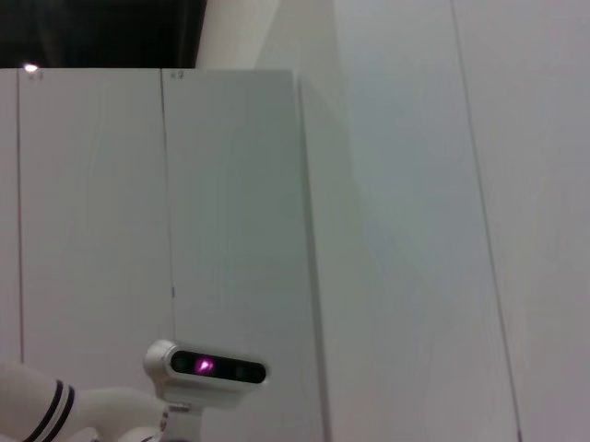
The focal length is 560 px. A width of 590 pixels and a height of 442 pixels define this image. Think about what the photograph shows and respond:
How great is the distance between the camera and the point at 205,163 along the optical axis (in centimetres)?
132.4

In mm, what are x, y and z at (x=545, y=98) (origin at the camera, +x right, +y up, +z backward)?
(243, 124, -562)

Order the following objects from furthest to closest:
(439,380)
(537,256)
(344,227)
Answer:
(344,227)
(439,380)
(537,256)

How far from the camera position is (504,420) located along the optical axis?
0.67 meters

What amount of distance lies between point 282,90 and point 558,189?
3.029 ft

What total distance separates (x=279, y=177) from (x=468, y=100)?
69.8cm

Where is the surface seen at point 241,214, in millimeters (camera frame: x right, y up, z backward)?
(-140, 20, -1314)

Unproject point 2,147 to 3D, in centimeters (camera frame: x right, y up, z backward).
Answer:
(-68.4, 17.2, -129.0)

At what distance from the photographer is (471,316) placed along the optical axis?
722 mm

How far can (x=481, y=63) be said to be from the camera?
2.151ft

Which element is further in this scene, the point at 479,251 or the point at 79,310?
the point at 79,310

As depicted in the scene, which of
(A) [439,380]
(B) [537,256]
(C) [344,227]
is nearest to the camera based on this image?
(B) [537,256]

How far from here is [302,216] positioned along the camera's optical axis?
1.33 m

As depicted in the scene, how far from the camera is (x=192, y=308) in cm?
127.5

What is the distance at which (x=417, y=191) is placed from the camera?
83.2cm

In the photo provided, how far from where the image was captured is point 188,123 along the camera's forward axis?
1.34 metres

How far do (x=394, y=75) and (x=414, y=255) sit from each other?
0.28 meters

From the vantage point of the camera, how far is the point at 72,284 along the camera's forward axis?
1258mm

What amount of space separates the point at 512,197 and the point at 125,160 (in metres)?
0.94

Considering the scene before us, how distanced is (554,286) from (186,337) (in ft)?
2.90

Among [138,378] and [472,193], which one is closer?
[472,193]

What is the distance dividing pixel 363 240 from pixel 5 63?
3.74m

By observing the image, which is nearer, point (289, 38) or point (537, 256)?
point (537, 256)
